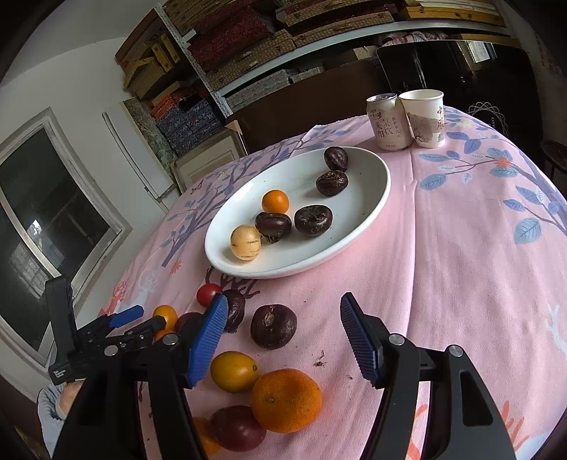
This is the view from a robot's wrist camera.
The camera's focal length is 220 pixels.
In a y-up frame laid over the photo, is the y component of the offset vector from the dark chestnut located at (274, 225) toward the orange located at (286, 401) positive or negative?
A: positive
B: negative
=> B
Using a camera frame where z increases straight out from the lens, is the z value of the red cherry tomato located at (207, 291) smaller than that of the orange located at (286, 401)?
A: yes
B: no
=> B
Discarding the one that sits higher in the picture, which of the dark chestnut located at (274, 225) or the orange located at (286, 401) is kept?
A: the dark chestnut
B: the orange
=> B
